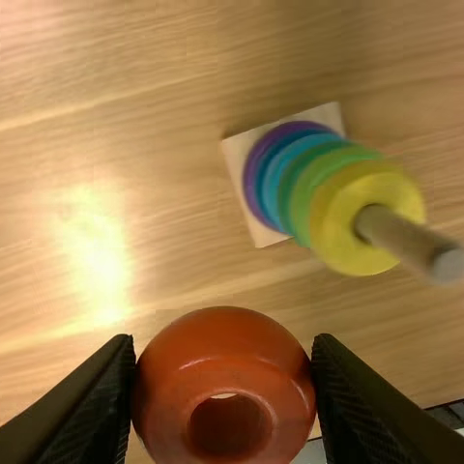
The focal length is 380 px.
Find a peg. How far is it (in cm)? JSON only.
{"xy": [411, 243], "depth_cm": 12.4}
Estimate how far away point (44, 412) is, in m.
0.060
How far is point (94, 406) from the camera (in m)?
0.069
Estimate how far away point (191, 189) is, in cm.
28.4
